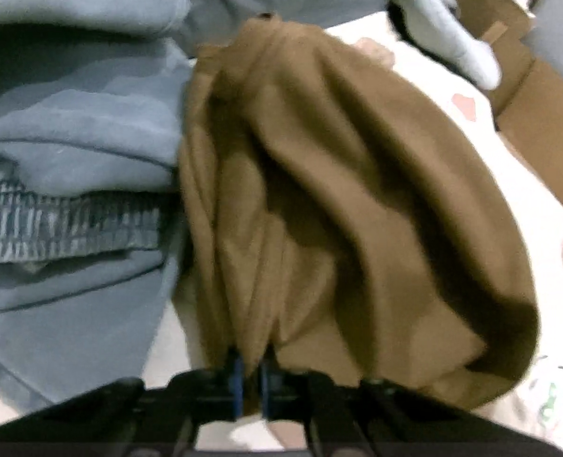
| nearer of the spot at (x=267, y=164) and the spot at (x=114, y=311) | the spot at (x=267, y=164) |
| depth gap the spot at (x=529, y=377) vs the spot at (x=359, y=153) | 0.080m |
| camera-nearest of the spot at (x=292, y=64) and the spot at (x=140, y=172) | the spot at (x=292, y=64) |
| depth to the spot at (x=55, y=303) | 0.177m |
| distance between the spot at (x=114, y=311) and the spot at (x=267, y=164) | 0.121m |
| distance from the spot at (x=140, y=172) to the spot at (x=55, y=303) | 0.093m |
